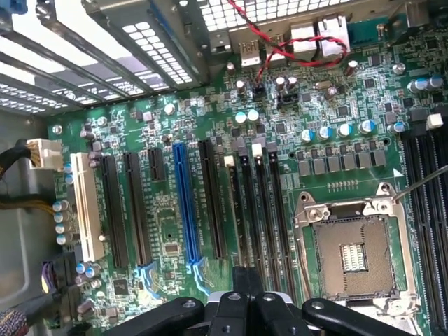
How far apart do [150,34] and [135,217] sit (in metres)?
0.14

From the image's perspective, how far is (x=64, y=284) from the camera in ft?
0.70

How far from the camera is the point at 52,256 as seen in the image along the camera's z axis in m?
0.23

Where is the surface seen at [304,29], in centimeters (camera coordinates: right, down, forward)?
(5.2, -9.2, 17.7)

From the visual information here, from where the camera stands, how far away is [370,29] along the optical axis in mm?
190

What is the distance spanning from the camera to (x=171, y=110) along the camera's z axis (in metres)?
0.22

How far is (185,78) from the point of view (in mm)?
196

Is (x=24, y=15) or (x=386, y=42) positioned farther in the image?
(x=386, y=42)

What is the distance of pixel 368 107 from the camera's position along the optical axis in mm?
198

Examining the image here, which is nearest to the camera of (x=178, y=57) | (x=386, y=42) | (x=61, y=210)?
(x=178, y=57)

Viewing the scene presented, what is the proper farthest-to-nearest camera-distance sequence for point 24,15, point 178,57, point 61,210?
point 61,210
point 178,57
point 24,15

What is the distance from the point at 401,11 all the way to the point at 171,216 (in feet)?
0.70

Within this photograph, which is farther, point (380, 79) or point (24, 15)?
point (380, 79)

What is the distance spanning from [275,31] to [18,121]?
208 millimetres

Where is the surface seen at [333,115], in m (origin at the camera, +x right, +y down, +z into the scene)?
(0.081, -0.041, 0.202)

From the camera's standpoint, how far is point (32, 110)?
0.21 m

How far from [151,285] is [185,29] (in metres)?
0.18

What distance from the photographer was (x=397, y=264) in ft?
0.64

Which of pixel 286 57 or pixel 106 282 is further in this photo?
pixel 106 282

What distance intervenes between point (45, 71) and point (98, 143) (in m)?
0.08

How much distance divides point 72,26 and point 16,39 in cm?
2.7

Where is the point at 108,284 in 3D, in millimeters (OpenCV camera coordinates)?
(-95, 94, 227)

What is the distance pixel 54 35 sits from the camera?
12.6cm
